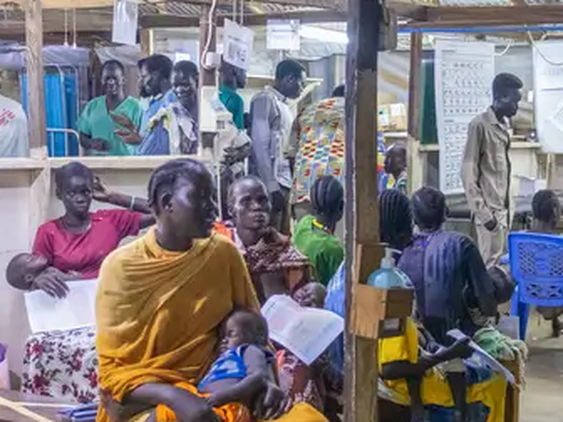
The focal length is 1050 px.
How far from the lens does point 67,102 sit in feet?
28.6

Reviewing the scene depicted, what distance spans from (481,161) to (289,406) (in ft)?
15.9

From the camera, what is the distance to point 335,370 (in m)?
4.64

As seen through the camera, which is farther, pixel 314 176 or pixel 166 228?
pixel 314 176

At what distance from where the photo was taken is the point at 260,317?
4.06m

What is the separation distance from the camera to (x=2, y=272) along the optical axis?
6.30 metres

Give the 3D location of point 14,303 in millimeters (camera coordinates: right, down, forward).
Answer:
(-1532, 550, 6392)

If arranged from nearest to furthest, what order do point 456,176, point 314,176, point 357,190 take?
point 357,190 < point 314,176 < point 456,176

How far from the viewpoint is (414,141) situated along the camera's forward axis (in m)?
8.33

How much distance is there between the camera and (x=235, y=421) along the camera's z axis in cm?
375

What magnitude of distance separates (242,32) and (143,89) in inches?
105

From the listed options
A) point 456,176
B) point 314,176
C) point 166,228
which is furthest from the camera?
point 456,176

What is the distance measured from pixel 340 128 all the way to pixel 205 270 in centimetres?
350

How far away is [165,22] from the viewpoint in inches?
339

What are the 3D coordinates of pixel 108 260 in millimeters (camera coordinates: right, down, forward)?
(-609, 181, 3892)

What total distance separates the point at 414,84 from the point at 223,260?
14.5 feet

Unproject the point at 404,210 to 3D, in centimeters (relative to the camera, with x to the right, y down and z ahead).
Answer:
(56, 0, 471)

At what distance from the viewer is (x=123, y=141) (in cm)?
811

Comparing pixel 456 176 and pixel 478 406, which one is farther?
pixel 456 176

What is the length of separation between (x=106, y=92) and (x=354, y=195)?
5.84 meters

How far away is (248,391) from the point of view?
3719mm

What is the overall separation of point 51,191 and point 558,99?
5879 millimetres
